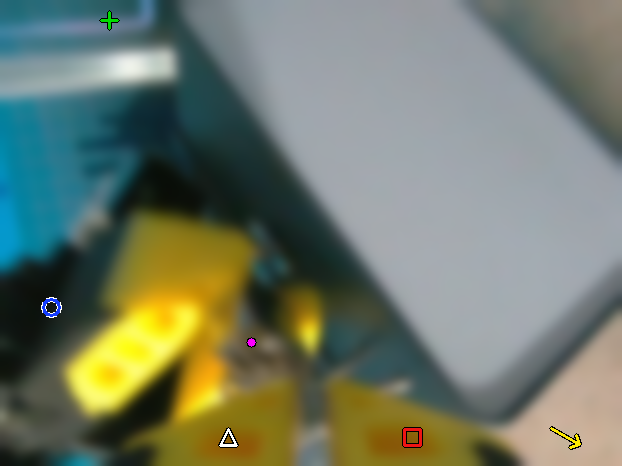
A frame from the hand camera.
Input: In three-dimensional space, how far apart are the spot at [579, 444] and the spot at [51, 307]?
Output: A straight line from the spot at [579, 444] to the spot at [51, 307] would be 28.3 cm long.
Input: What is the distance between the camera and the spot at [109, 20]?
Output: The estimated depth of the spot at [109, 20] from the camera is 63.0 cm.
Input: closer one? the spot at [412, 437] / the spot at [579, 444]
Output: Measured from the camera, the closer of the spot at [412, 437] and the spot at [579, 444] is the spot at [412, 437].
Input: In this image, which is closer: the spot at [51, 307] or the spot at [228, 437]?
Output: Of the spot at [51, 307] and the spot at [228, 437], nearest the camera position is the spot at [228, 437].
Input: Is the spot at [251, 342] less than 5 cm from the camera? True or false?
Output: false
